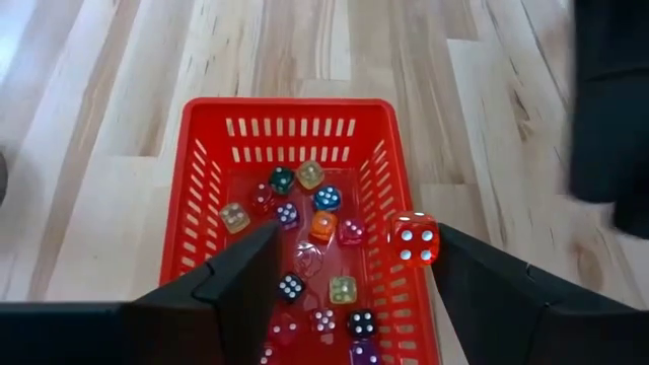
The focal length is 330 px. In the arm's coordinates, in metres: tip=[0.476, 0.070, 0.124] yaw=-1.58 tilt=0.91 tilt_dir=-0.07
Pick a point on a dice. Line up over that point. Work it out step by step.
Dice: pixel (415, 238)
Where the gripper would land: (334, 302)
Error right in the image ≈ 0.016 m
Error up in the image ≈ -0.003 m
Image right, in the arm's axes = (cos(yaw), sin(yaw)) = (cos(-1.58), sin(-1.58)) = (-0.009, -1.000)
Image up, in the arm's axes = (-sin(yaw), cos(yaw)) = (1.000, -0.009)
Move = error right * image right + error up * image up = 0.016 * (-0.009, -1.000) + (-0.003) * (1.000, -0.009) = (-0.003, -0.016) m
New position = tip + move = (0.476, 0.070) + (-0.003, -0.016) = (0.473, 0.054) m
Length of the move = sqrt((-0.003)^2 + (-0.016)^2) = 0.016 m
Lined up already (within 0.02 m)? 0.016 < 0.02, so yes
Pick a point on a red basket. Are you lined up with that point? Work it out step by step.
Red basket: pixel (294, 152)
Where the gripper would land: (334, 302)
Error right in the image ≈ -0.026 m
Error up in the image ≈ 0.089 m
Image right, in the arm's axes = (cos(yaw), sin(yaw)) = (cos(-1.58), sin(-1.58)) = (-0.009, -1.000)
Image up, in the arm's axes = (-sin(yaw), cos(yaw)) = (1.000, -0.009)
Move = error right * image right + error up * image up = -0.026 * (-0.009, -1.000) + 0.089 * (1.000, -0.009) = (0.089, 0.025) m
New position = tip + move = (0.476, 0.070) + (0.089, 0.025) = (0.565, 0.095) m
Length of the move = sqrt(0.089^2 + 0.025^2) = 0.092 m
Lined up (within 0.02 m)? 0.092 >= 0.02, so no
